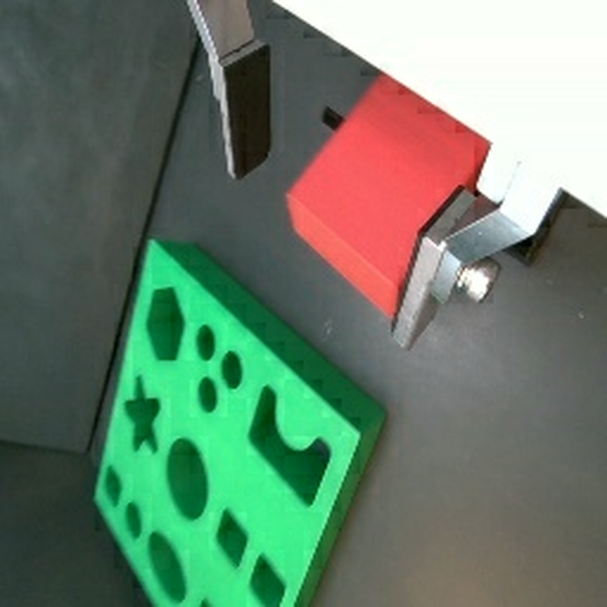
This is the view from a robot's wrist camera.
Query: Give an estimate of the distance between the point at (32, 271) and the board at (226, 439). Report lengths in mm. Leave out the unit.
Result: 280
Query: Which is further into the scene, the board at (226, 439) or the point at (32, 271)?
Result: point at (32, 271)
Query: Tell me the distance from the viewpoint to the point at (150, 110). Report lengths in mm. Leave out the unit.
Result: 371
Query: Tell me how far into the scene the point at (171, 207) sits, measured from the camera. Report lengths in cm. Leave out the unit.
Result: 39.2
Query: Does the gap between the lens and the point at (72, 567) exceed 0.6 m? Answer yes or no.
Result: no
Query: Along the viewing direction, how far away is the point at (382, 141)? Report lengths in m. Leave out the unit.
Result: 0.178
